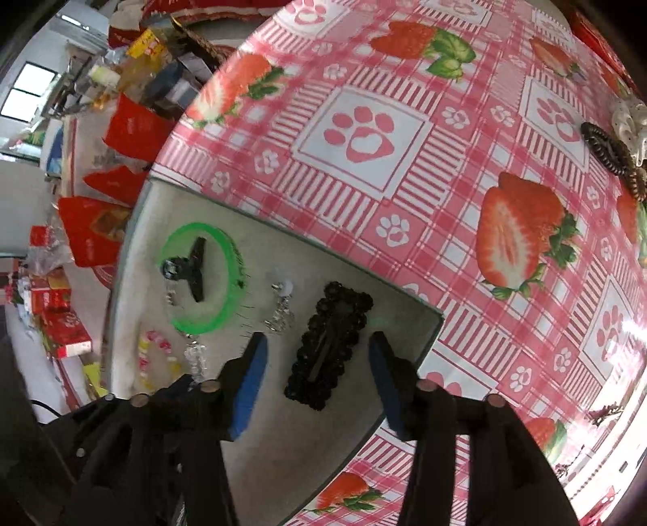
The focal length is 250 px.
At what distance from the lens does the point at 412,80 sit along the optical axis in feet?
0.428

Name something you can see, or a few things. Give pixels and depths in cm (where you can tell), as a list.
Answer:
- tray (421,328)
- black beaded hair clip (328,348): 13.8 cm

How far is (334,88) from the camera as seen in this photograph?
14.7 centimetres

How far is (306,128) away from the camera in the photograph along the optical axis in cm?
15.3

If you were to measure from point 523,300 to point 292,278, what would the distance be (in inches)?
5.75

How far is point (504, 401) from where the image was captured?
0.206 ft

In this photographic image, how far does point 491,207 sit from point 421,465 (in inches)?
5.57

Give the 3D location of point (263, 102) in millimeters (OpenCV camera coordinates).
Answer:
(-44, -140, 163)

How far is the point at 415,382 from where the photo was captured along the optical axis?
82 millimetres

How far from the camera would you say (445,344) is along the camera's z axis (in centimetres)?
12.9

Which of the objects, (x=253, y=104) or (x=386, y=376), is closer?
(x=386, y=376)

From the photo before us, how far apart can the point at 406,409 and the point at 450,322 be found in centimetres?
7.6

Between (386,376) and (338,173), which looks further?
(338,173)

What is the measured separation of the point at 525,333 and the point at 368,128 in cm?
16.7

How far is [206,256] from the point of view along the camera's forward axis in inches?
6.32

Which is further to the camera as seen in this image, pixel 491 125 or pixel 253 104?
pixel 253 104

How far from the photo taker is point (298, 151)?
0.508 ft

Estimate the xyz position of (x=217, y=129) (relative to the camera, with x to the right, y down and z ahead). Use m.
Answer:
(-0.083, -0.122, 0.171)
